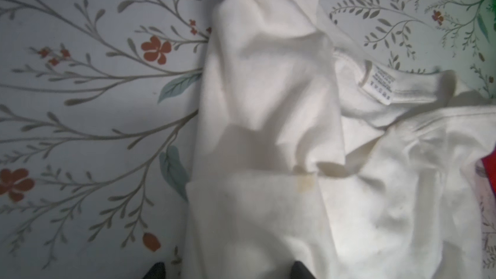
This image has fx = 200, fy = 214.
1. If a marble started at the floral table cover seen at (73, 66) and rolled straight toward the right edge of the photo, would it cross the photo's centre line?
yes
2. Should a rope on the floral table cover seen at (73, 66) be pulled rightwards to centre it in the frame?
yes
